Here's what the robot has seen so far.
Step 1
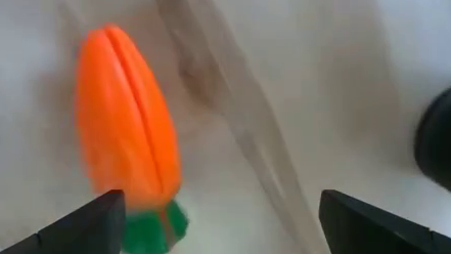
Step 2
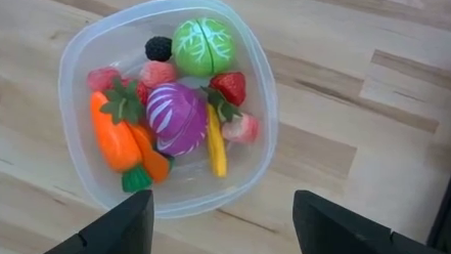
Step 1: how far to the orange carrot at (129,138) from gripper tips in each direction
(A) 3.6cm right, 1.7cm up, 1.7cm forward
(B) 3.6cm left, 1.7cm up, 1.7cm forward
(B) 3.6cm left, 1.7cm up, 1.7cm forward

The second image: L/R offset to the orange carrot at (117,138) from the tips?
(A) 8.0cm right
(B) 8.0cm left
(B) 8.0cm left

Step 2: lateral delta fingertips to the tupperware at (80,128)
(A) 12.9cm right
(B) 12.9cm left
(B) 12.9cm left

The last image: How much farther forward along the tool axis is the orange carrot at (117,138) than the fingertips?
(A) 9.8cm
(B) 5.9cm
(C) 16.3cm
(C) 16.3cm

